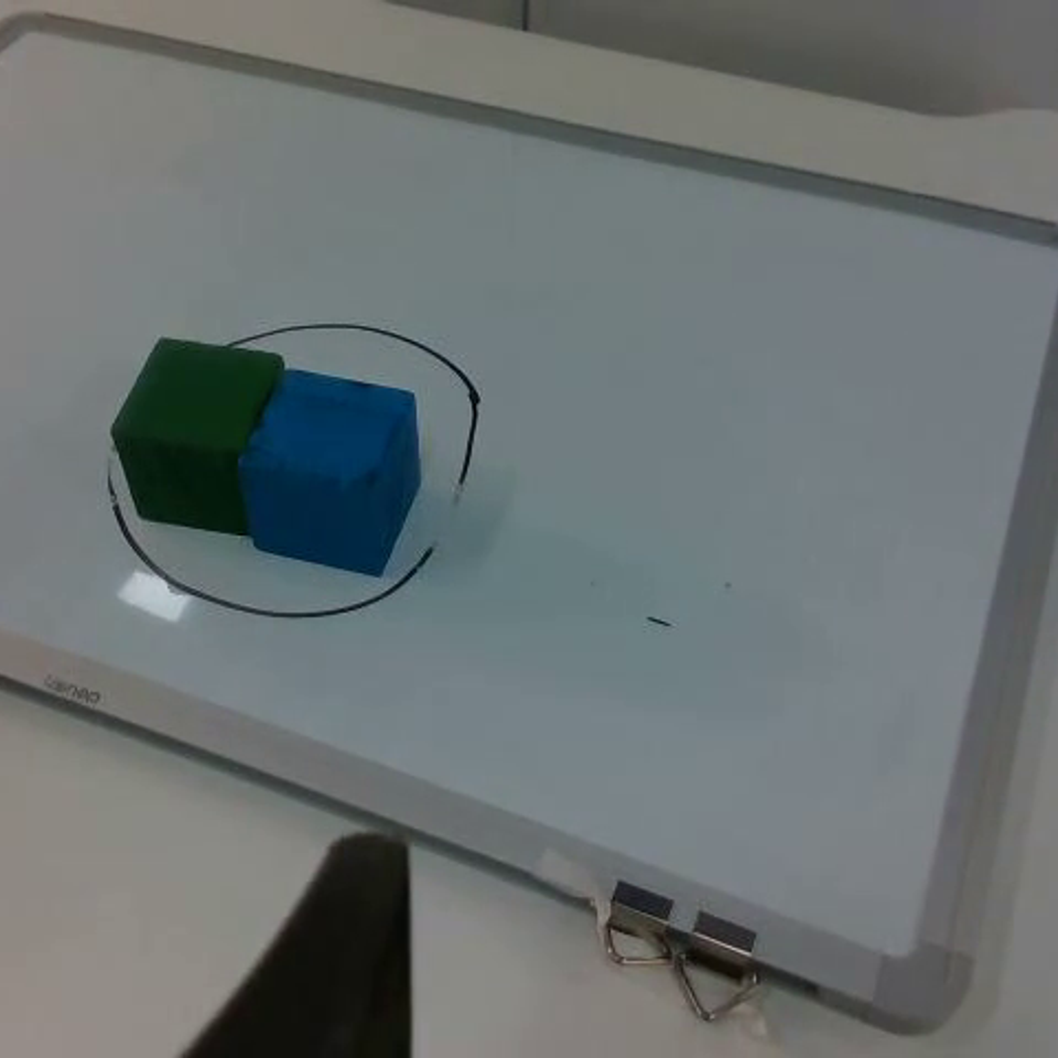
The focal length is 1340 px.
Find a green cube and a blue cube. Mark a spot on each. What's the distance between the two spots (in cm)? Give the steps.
Green cube: at (192, 408), depth: about 48.0 cm
Blue cube: at (329, 463), depth: about 45.9 cm
Gap across the image: about 5.5 cm
Depth gap = 48.0 - 45.9 = 2.1 cm
Distance = sqrt(gap across the image^2 + depth gap^2) = sqrt(5.5^2 + 2.1^2) = 5.9 cm
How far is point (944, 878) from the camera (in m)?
0.411
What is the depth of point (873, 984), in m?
0.389
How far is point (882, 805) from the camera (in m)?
0.427
